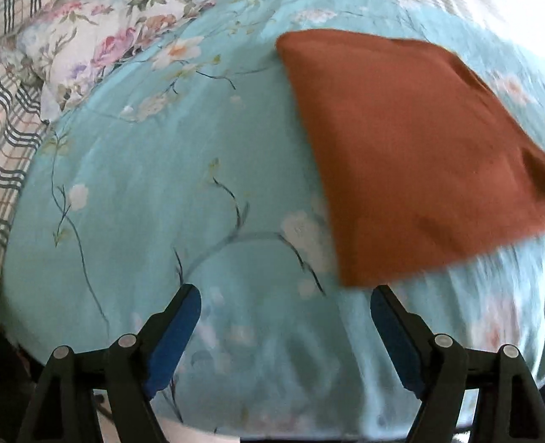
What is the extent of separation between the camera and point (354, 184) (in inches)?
5.52

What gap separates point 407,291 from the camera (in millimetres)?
135

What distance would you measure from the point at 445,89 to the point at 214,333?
27.9 cm

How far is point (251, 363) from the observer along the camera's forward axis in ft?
0.423

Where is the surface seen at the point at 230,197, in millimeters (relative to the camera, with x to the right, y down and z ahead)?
(-30, -17, 183)

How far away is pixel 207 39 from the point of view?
33.1 centimetres

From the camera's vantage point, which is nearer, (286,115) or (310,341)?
(310,341)

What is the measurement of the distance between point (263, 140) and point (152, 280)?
138 millimetres

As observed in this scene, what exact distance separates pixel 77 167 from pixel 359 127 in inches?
10.89

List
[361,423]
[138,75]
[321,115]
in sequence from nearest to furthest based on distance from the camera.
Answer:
[361,423] → [321,115] → [138,75]

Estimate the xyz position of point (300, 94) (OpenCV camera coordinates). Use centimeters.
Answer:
(2.2, -10.3, 19.3)

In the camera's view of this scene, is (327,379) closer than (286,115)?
Yes

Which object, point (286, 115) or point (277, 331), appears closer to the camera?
point (277, 331)

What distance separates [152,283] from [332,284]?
11.2 cm

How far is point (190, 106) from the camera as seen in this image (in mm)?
247

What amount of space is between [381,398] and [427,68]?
11.62 inches

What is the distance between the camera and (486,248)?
0.119 meters

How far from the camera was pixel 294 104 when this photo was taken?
0.232 metres

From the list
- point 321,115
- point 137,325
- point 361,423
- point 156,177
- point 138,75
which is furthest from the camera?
point 138,75

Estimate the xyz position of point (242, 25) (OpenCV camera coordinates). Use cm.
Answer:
(-5.3, -31.9, 33.8)

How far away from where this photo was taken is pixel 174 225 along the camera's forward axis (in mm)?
174

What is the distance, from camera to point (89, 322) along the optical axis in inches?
5.52
